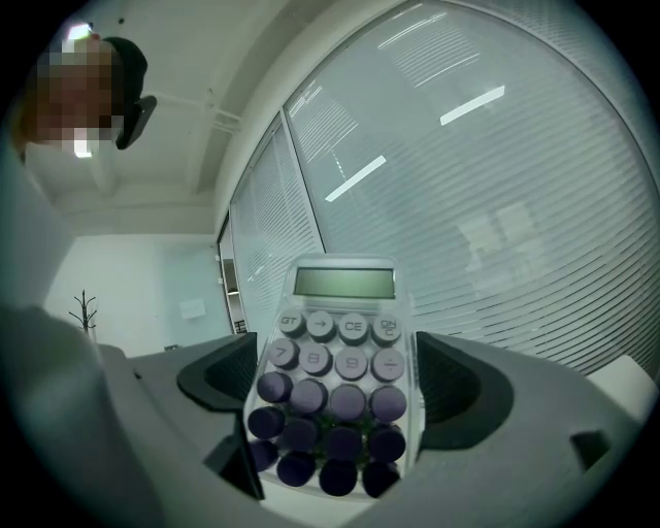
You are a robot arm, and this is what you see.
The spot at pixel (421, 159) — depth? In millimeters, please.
about 336 mm
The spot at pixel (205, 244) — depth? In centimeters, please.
about 198.2 cm
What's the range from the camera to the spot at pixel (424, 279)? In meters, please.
about 0.361 m
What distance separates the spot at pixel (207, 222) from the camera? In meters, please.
about 2.159 m
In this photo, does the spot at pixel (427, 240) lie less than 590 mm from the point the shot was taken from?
yes
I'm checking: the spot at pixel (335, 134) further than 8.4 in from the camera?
yes
